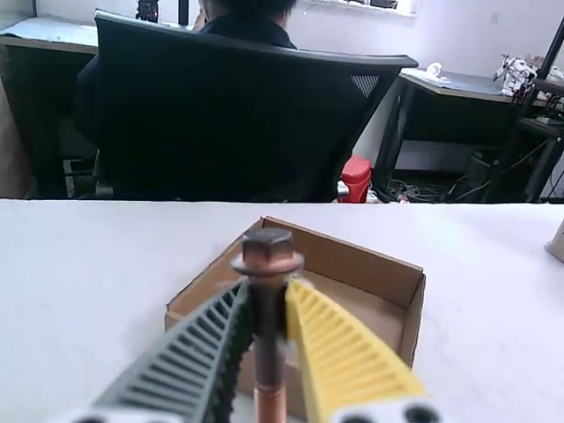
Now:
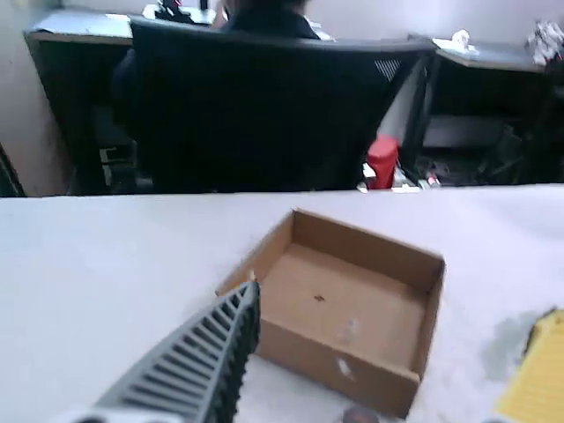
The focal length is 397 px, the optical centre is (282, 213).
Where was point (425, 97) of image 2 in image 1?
[397, 122]
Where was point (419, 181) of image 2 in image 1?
[391, 202]
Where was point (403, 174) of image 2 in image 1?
[374, 195]
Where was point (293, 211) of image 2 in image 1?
[263, 219]
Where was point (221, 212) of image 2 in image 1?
[185, 220]
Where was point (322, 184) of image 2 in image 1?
[295, 198]
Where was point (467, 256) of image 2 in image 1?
[445, 272]
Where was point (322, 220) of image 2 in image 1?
[295, 228]
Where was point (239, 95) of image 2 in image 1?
[210, 100]
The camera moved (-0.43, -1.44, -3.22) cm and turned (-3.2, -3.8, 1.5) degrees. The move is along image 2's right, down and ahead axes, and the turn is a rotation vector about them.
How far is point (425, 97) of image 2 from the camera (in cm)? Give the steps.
Same point in image 1: (397, 122)
Lens distortion: small
Corrected for the turn = (397, 122) rotated by (3.2, 3.8, -1.5) degrees = (425, 93)
Shift in y = 93 - 97 = -4 px, too small to triangulate
Depth by eye ≈ 198.9 cm
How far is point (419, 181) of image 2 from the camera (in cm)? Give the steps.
Same point in image 1: (391, 202)
Lens distortion: small
Corrected for the turn = (391, 202) rotated by (3.2, 3.8, -1.5) degrees = (420, 176)
Shift in y = 176 - 181 = -5 px, too small to triangulate
Depth by eye ≈ 187.2 cm
